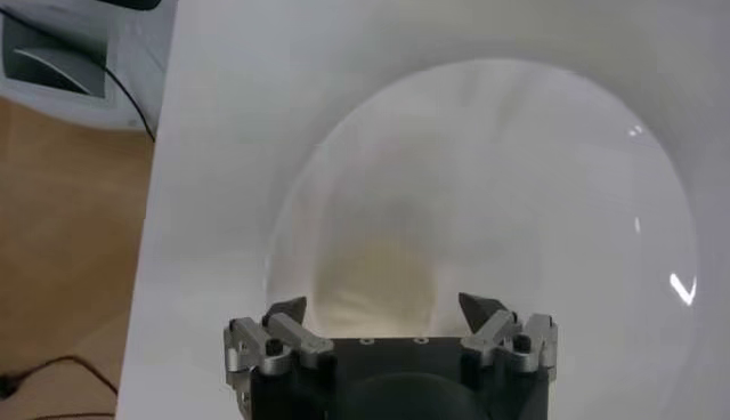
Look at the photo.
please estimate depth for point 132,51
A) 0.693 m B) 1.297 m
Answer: A
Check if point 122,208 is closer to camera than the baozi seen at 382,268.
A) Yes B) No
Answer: B
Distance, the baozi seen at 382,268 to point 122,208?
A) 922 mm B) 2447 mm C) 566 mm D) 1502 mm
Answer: A
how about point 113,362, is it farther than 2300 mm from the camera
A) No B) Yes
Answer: A
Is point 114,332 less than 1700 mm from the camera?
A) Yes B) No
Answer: A
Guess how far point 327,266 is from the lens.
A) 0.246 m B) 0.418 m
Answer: A
